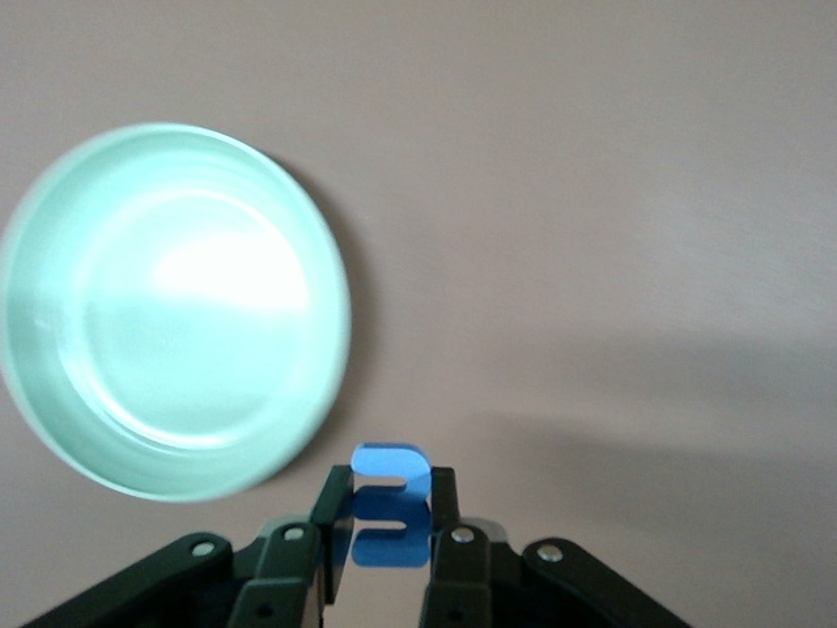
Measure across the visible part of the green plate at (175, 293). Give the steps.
Real span ≈ 19.9 cm
Edge pixels: (175, 124), (175, 500)
Span in pixels = 500 - 124 = 376 px
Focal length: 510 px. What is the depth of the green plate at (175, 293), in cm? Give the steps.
Distance = focal length * real span / span in pixels = 510 * 19.9 / 376 = 27.0 cm
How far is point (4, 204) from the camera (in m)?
0.31
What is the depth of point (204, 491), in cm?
26.8
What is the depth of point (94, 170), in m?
0.28
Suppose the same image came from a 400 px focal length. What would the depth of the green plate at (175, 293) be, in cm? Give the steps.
Distance = focal length * real span / span in pixels = 400 * 19.9 / 376 = 21.2 cm
